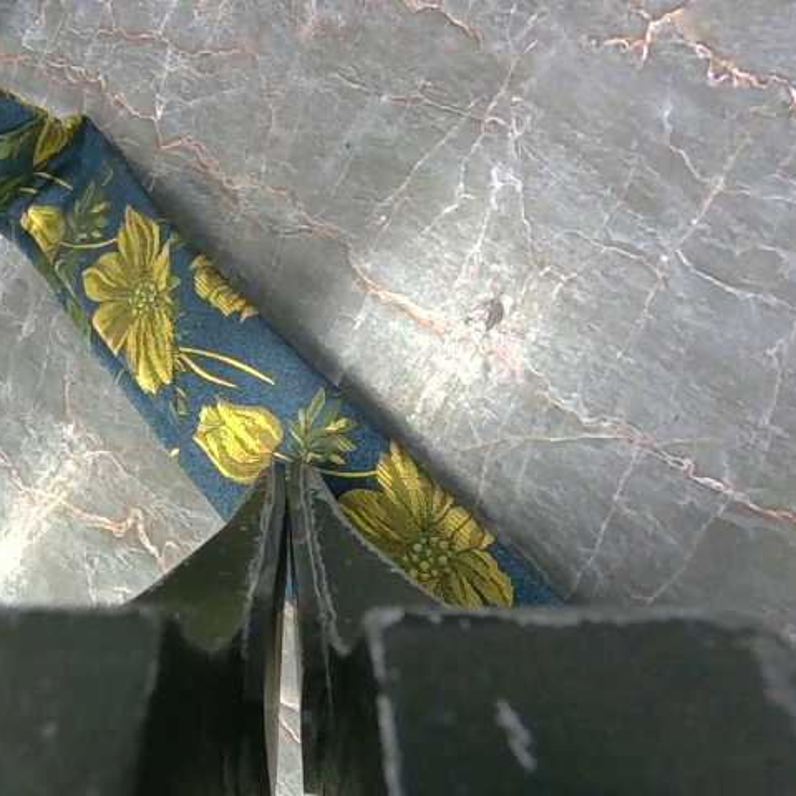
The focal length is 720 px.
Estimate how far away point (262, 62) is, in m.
0.174
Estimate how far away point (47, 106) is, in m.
0.212
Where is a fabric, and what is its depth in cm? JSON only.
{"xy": [237, 405], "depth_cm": 16.3}
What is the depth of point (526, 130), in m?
0.143
